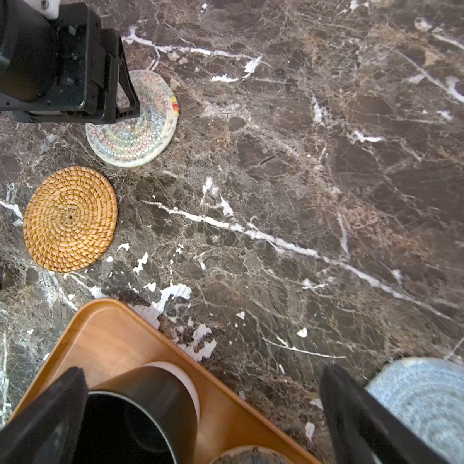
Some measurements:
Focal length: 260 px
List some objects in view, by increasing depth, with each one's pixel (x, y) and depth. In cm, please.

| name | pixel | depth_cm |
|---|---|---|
| black cup | [145, 414] | 12.9 |
| brown wooden tray | [105, 338] | 24.3 |
| woven rattan coaster | [70, 219] | 27.2 |

